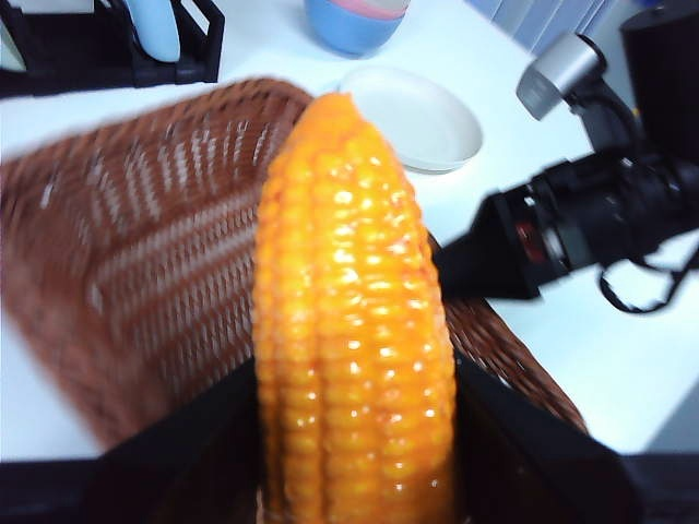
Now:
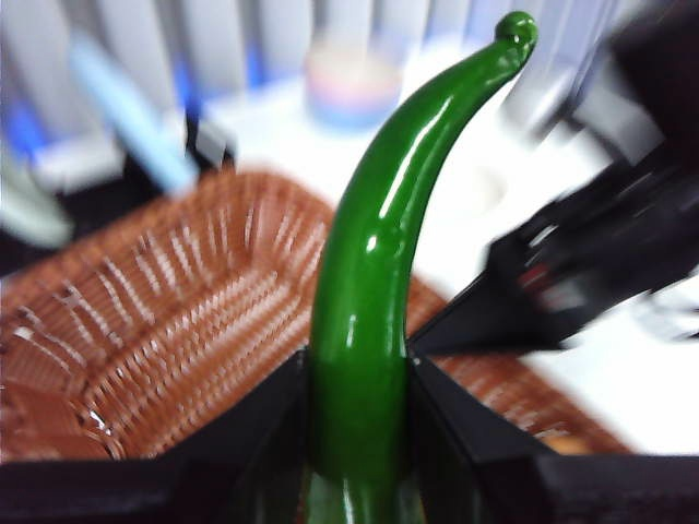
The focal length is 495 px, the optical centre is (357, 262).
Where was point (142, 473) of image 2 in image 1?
on the gripper
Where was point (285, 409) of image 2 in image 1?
on the gripper
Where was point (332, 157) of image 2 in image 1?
[316, 70]
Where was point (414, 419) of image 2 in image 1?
on the gripper
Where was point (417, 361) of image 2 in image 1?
on the gripper
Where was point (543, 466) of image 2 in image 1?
on the gripper
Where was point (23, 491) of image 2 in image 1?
on the gripper
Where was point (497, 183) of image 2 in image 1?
[470, 141]
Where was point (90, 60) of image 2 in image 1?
out of view
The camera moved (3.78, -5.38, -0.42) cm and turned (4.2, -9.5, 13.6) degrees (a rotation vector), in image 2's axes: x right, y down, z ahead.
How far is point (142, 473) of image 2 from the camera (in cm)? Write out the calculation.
Match in image 1: it moves with the camera, so can't triangulate
Estimated depth: about 5.5 cm
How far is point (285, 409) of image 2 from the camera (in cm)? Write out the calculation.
Match in image 1: it moves with the camera, so can't triangulate
Estimated depth: about 9.5 cm
